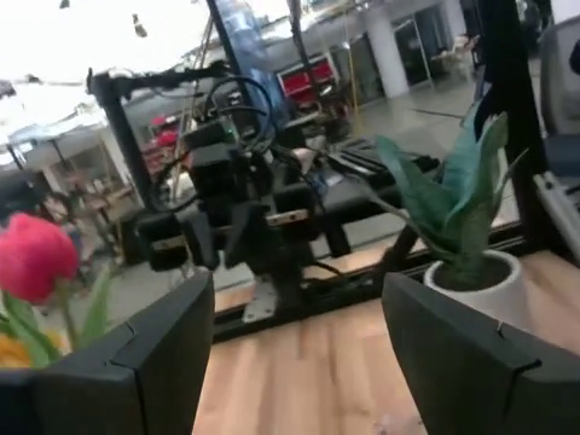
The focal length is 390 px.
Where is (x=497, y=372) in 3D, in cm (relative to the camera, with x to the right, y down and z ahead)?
(3.3, 2.5, 6.3)

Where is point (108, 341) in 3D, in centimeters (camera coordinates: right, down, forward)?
(-3.1, 2.1, 6.5)

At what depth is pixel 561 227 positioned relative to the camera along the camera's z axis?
0.487 m

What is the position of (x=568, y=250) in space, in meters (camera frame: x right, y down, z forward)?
(0.351, 0.042, 0.513)

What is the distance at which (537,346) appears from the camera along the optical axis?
0.222ft

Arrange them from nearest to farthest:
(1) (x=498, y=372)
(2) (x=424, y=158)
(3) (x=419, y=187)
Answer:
(1) (x=498, y=372), (3) (x=419, y=187), (2) (x=424, y=158)

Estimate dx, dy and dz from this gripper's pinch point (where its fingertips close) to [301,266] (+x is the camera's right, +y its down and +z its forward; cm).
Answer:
(1.4, 5.8, 51.8)

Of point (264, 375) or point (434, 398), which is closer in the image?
point (434, 398)

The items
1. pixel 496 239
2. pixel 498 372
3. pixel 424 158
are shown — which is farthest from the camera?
pixel 424 158

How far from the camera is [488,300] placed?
39.1 centimetres

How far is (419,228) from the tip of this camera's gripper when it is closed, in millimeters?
333

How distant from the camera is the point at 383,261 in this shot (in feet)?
1.960

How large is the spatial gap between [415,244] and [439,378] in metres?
0.511

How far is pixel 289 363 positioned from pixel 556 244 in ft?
1.238

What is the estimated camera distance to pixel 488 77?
0.464 metres

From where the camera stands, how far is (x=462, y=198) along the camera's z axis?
390 millimetres

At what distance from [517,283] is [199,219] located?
32.5cm

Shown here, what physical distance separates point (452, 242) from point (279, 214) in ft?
0.575

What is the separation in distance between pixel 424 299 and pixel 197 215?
1.130 feet

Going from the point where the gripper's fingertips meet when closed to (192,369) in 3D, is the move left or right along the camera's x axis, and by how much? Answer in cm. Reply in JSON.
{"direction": "left", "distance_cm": 2.3}

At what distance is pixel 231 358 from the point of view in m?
0.567

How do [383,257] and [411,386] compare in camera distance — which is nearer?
[411,386]

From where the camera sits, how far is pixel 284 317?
0.598 meters

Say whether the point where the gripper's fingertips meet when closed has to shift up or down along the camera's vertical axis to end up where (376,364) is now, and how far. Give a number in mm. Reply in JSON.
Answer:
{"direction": "down", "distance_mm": 151}

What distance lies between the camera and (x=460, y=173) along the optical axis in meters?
0.394

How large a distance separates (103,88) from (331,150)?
0.658 m

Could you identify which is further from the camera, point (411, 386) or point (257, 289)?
point (257, 289)
